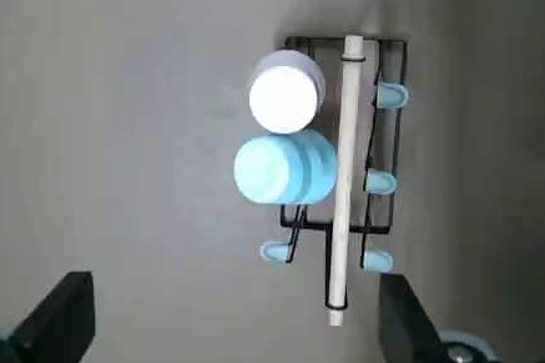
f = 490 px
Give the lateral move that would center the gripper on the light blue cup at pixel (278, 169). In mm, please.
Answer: right by 15 millimeters
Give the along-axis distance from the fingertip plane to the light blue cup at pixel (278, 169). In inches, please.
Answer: 9.9 inches
